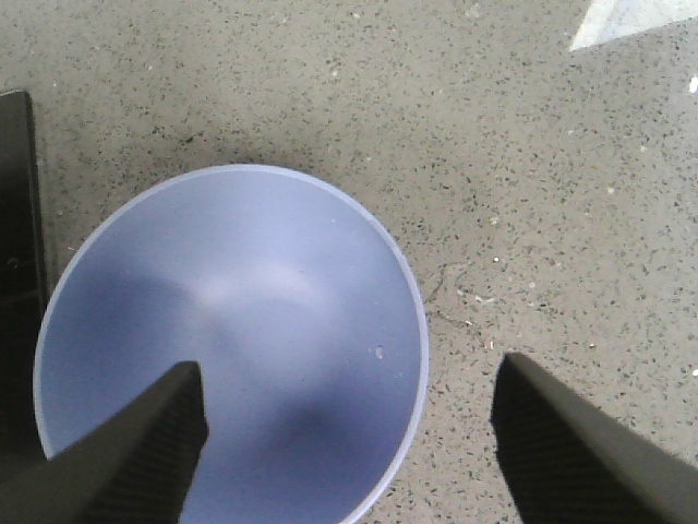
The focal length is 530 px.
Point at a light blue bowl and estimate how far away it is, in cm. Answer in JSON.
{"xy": [251, 272], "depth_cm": 27.7}
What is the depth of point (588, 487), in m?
0.08
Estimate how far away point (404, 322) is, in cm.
22.2
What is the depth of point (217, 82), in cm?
32.9
